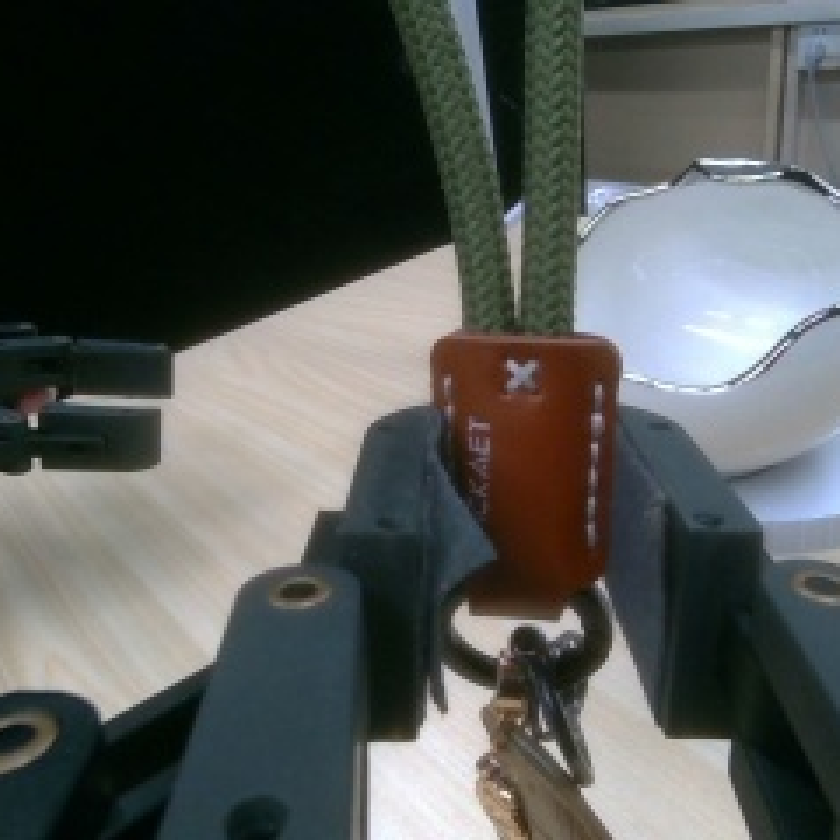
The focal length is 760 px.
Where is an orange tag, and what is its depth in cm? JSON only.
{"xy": [526, 386], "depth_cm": 8.0}
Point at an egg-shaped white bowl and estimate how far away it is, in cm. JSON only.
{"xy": [736, 285], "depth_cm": 33.2}
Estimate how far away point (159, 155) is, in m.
0.81
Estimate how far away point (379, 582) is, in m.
0.07
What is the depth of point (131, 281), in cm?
81.9
